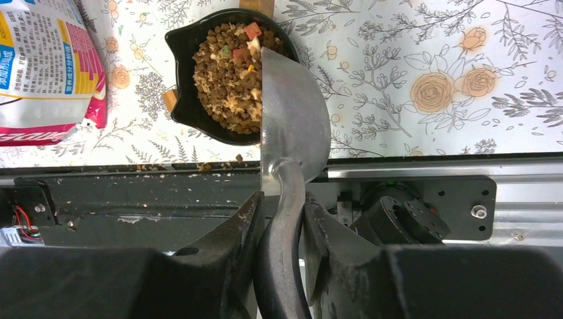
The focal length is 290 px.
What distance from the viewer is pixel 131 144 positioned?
0.39 metres

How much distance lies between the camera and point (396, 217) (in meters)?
0.20

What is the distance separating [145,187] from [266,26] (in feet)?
0.92

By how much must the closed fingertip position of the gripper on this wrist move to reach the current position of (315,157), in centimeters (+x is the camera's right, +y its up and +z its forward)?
(1.7, 2.1, 0.7)

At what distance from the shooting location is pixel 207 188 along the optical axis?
0.38 meters

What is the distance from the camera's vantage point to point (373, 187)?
309 mm

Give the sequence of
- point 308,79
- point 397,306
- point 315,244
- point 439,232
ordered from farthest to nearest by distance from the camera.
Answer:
point 439,232 > point 308,79 > point 315,244 > point 397,306

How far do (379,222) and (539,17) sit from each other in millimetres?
232

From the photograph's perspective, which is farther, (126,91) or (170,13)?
(126,91)

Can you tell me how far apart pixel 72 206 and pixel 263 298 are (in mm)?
492

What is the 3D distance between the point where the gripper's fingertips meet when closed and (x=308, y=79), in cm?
7.0

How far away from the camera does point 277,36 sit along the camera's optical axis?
0.870 ft

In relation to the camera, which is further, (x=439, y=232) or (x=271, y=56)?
(x=439, y=232)

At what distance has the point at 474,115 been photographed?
27.9 cm

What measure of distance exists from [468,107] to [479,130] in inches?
1.00

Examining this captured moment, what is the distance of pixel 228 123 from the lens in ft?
1.01

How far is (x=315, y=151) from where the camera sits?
156mm

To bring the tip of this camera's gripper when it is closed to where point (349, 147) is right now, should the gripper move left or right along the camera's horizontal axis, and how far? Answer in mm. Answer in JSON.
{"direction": "right", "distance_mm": 73}

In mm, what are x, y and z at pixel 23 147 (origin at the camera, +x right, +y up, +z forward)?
(-407, 23, 443)

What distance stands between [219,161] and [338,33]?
7.91 inches

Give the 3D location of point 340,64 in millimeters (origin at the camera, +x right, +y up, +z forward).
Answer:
(58, 102, 295)

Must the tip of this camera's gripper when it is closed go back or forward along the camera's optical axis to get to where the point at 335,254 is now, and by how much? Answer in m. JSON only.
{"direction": "back", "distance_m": 0.081}

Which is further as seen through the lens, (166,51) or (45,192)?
(45,192)

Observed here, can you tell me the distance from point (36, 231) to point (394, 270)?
2.121 feet

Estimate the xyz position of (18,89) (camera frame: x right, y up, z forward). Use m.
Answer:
(-0.235, 0.065, 0.251)

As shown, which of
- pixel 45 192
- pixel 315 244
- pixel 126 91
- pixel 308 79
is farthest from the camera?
pixel 45 192

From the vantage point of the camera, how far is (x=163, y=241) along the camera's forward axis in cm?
42.1
